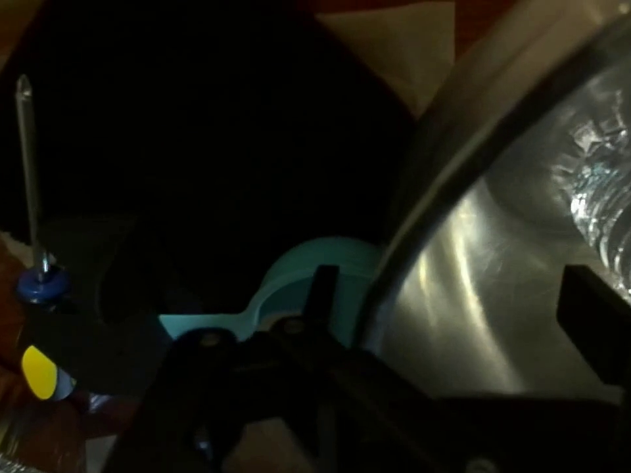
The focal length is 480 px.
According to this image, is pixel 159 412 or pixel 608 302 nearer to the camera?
pixel 159 412

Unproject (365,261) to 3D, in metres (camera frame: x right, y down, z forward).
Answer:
(0.020, 0.010, 0.188)

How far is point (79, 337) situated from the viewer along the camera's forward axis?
0.678 ft

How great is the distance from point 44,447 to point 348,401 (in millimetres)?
266

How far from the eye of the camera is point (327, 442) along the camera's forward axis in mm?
101

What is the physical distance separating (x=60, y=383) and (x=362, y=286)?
187 millimetres

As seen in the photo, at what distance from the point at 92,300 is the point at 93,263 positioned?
0.049 feet

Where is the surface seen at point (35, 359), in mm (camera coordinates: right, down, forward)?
(-140, 62, 256)

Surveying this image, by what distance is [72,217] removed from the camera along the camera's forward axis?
0.685ft

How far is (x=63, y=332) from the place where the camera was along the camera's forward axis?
0.680 feet

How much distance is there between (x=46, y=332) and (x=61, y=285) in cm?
3.2

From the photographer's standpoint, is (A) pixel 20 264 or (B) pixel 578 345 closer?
(B) pixel 578 345

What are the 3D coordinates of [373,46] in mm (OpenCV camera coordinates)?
(22, -70, 175)

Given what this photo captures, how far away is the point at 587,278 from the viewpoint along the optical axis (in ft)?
0.460

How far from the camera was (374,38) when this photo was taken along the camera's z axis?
6.83 inches

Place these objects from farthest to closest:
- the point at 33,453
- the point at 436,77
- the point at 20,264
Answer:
the point at 33,453, the point at 20,264, the point at 436,77

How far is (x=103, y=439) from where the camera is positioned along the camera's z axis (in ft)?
1.188

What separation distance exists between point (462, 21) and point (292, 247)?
10.9 centimetres

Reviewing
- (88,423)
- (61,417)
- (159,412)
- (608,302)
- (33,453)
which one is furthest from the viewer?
(88,423)

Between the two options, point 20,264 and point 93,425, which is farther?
point 93,425

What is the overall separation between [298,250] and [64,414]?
0.699 ft

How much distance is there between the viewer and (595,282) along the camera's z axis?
0.137 metres

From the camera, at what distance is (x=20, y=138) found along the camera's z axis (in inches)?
7.58
